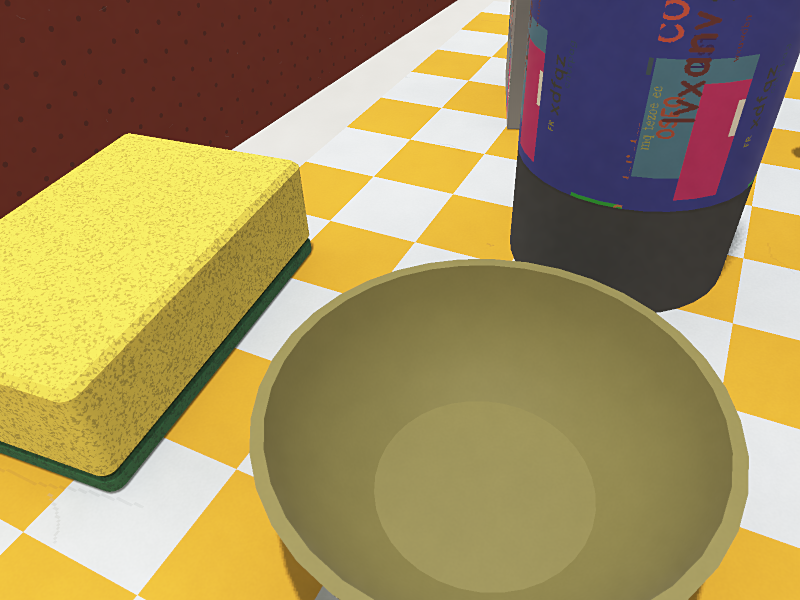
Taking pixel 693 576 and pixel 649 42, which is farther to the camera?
pixel 649 42

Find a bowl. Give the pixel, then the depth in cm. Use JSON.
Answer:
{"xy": [497, 441], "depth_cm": 17.7}

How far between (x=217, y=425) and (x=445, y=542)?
75 millimetres

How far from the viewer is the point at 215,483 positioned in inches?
6.88

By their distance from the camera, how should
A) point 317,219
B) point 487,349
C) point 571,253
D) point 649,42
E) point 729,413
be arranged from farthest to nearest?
point 317,219 > point 571,253 > point 487,349 > point 649,42 > point 729,413

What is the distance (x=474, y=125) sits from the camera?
327mm

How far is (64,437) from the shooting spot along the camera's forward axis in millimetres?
161

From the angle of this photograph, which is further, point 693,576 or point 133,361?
point 133,361

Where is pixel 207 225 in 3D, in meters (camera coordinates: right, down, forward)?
(-0.058, -0.022, 0.199)

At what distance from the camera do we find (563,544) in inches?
6.06

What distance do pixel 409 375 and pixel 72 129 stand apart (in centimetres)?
51.3

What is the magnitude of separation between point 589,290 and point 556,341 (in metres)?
0.017

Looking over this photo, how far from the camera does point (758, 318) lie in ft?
0.706

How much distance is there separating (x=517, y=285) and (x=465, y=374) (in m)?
0.029

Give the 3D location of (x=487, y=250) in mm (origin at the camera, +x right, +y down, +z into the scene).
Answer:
(33, -19, 248)

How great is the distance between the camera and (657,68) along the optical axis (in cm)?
16.7

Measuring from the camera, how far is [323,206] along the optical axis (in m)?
0.276

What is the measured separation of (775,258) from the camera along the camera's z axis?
9.40 inches
